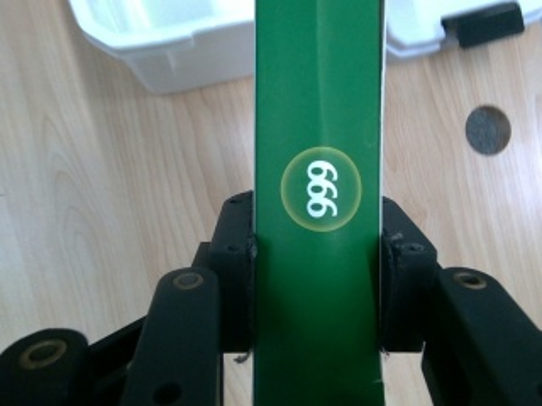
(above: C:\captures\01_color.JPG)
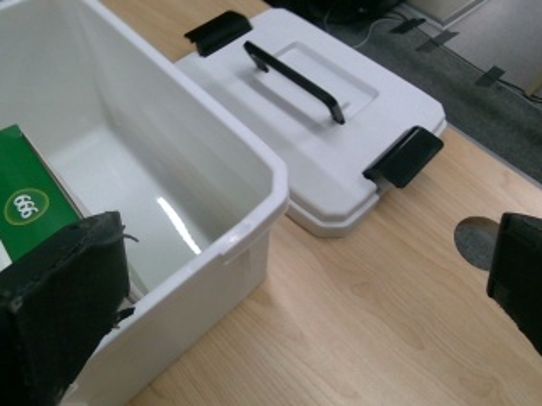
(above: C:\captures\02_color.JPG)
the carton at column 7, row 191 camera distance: 16 cm
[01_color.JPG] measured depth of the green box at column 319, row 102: 8 cm
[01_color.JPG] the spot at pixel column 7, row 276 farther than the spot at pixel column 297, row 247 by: 21 cm
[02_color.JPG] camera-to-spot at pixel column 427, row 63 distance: 136 cm
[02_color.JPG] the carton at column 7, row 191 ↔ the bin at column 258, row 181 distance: 11 cm
